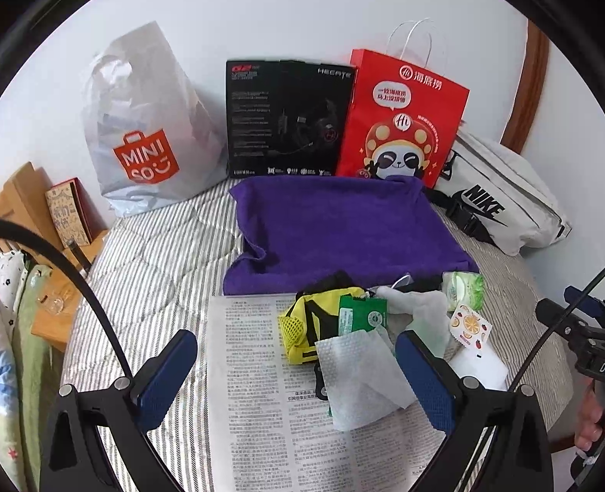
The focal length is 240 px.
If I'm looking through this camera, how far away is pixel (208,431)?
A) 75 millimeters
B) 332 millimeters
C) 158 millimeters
C
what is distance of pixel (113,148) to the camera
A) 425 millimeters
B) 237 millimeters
B
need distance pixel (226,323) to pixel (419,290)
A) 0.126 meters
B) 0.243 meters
B
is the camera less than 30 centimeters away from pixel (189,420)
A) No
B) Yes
B
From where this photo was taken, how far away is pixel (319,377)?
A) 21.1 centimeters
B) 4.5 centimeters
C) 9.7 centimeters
A
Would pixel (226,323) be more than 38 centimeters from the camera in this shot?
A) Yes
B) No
B
